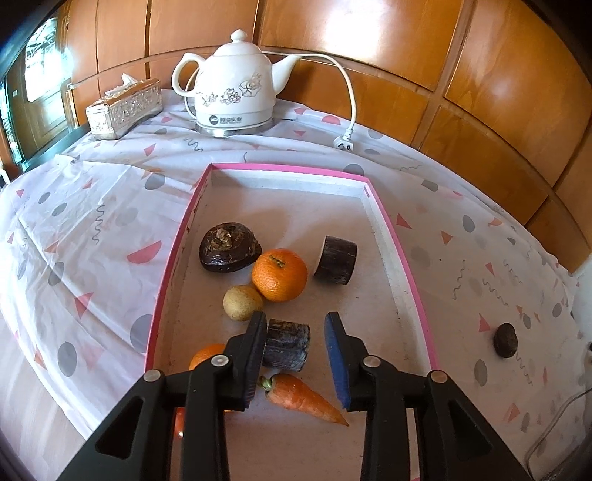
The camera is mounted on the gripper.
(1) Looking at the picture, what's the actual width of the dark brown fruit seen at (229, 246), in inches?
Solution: 1.9
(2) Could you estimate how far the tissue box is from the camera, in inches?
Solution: 12.0
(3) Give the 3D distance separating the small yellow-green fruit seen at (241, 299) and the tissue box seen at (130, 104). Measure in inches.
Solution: 19.8
